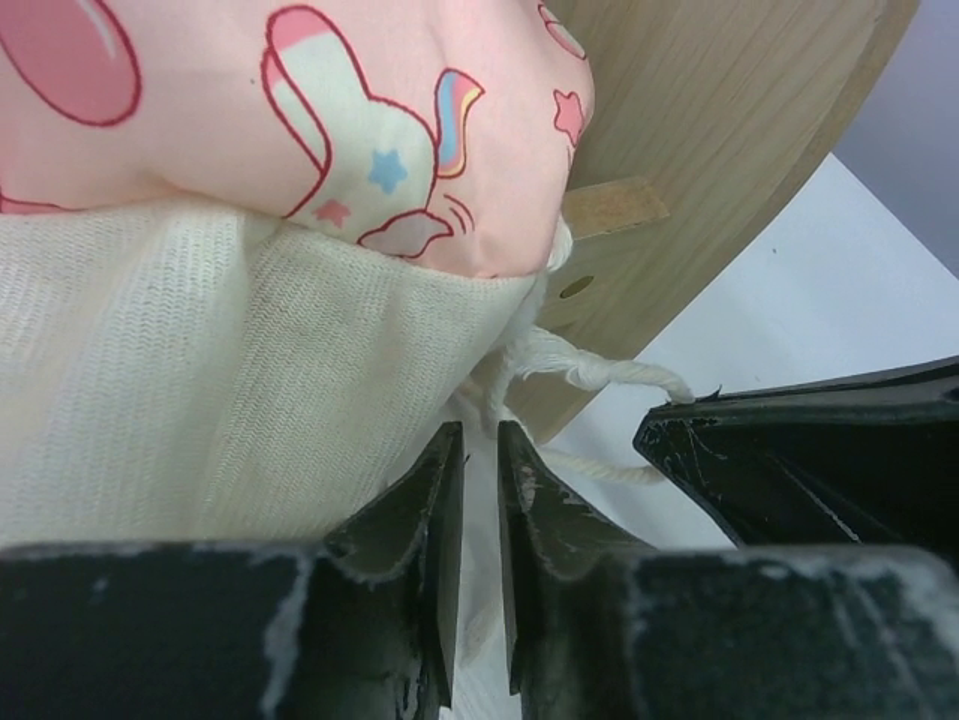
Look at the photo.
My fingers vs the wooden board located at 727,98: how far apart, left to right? From here, 2.0 inches to the right.
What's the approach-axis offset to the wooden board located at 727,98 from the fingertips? 1.2 inches along the approach axis.
